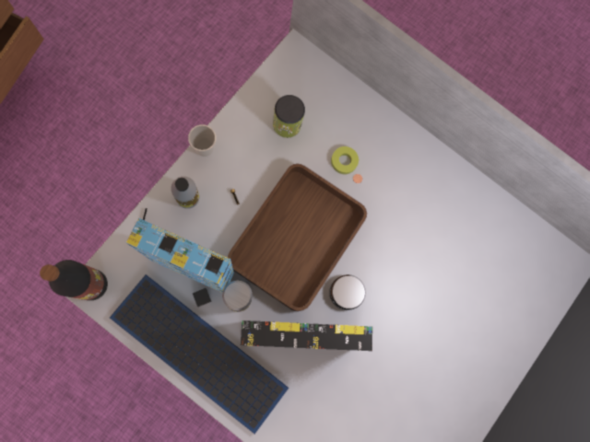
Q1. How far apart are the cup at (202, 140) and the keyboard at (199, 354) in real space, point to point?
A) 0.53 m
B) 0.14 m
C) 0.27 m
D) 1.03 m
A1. A

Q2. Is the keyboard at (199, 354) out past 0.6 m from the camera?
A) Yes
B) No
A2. A

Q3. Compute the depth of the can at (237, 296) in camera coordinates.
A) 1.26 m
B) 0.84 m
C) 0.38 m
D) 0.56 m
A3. A

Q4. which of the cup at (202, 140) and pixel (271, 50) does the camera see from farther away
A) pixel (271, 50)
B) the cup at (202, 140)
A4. A

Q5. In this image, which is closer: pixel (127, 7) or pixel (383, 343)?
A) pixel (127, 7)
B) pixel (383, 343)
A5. B

